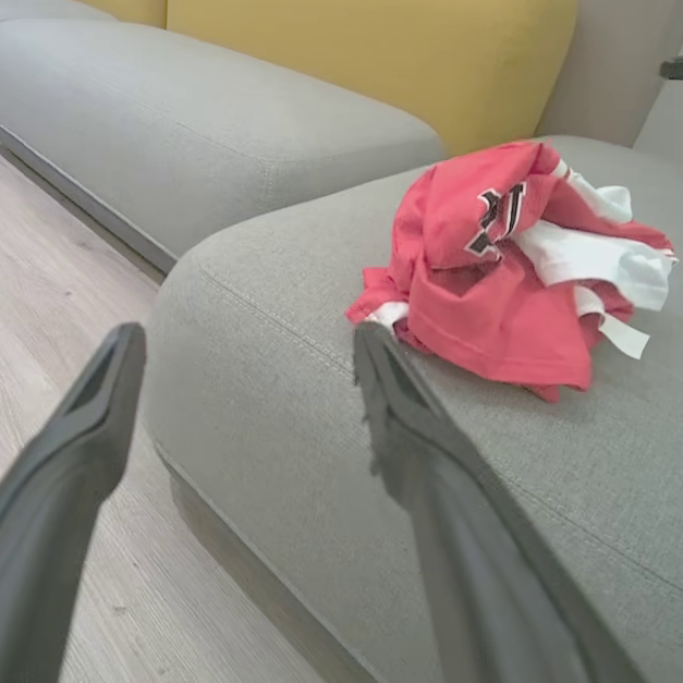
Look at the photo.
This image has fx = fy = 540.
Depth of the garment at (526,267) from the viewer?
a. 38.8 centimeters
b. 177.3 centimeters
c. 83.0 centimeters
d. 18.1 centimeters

a

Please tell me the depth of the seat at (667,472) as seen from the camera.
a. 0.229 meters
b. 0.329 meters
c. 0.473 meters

b

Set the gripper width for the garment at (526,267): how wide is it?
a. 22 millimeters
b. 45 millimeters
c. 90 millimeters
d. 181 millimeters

d

